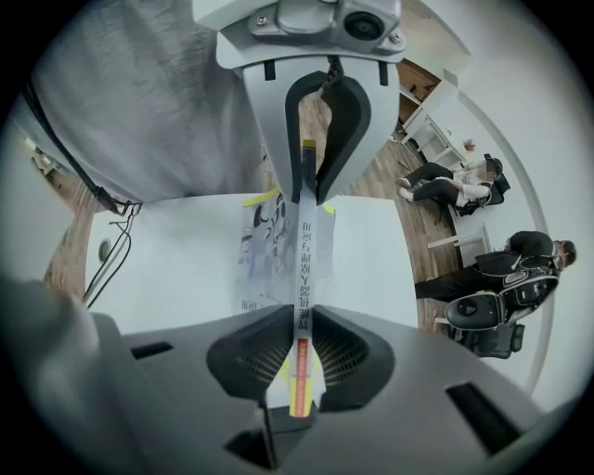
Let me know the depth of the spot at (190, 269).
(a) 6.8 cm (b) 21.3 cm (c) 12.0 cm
b
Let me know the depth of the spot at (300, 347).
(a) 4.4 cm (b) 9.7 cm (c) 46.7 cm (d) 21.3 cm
b
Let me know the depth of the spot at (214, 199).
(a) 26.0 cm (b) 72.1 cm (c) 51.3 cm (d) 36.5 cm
a
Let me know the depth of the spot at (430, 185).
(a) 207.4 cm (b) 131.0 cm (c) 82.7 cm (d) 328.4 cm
b
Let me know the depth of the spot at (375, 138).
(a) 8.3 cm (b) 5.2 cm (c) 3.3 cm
a
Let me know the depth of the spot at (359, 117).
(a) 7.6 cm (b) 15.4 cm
a
